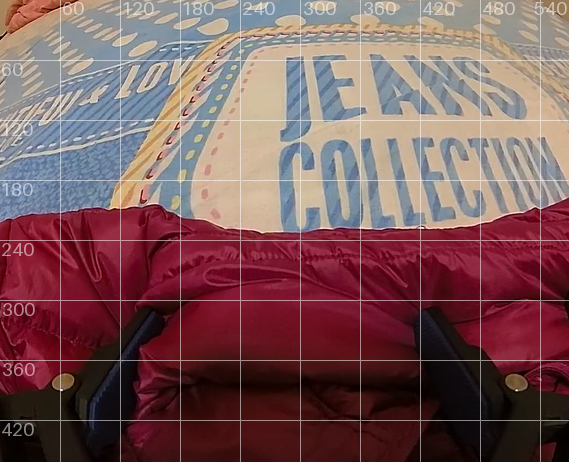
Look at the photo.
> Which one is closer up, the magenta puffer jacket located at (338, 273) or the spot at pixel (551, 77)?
The magenta puffer jacket located at (338, 273) is in front.
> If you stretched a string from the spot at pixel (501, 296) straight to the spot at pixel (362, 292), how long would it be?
Somewhere around 5.0 cm.
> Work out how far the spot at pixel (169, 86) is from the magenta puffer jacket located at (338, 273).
Estimated: 18.4 cm.
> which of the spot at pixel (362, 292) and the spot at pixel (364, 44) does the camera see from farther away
The spot at pixel (364, 44) is the farther one.
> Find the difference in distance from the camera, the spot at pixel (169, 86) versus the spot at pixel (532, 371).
I'd say 12.6 cm.
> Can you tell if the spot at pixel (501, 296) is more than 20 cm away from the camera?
No
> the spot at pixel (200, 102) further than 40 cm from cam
No
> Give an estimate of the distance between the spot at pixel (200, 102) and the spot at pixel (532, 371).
Straight line: 21.1 cm.
